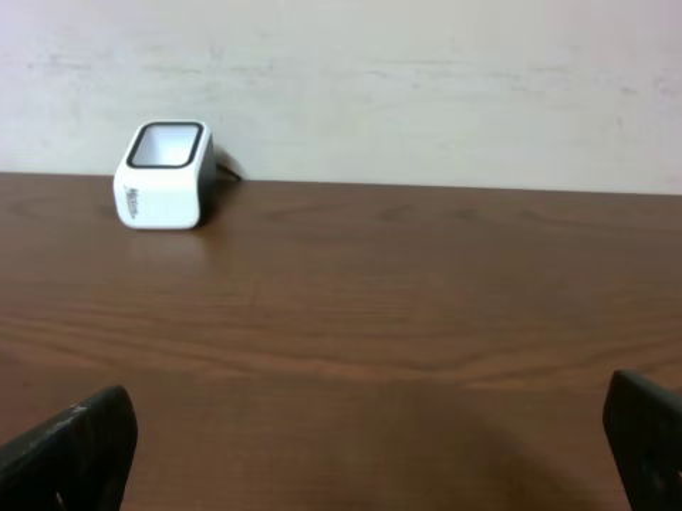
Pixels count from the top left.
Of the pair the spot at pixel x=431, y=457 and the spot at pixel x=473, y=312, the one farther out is the spot at pixel x=473, y=312.
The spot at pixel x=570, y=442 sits 27 centimetres from the camera.
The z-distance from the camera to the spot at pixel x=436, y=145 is 58 centimetres.
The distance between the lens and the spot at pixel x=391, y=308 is 39 centimetres.
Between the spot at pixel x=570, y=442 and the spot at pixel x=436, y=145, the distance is 40 centimetres.
